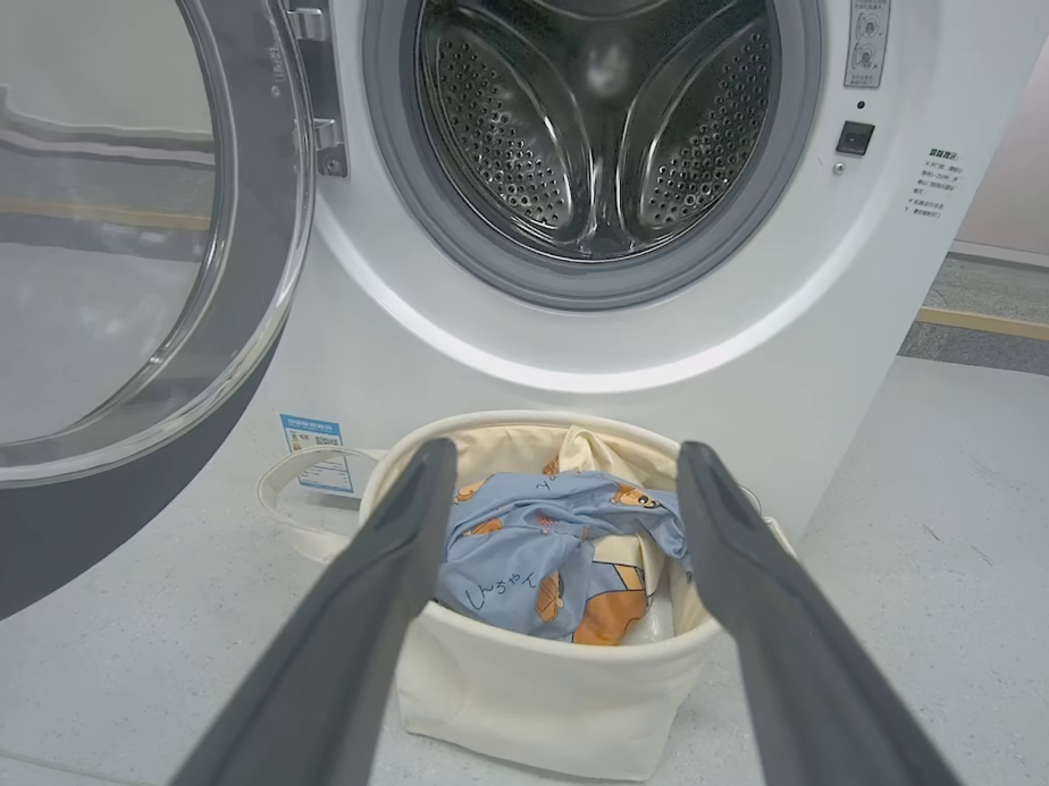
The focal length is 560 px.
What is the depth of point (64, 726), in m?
0.48
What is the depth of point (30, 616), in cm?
56.5
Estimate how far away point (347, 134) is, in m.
0.45
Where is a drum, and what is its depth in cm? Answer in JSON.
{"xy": [598, 126], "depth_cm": 77.4}
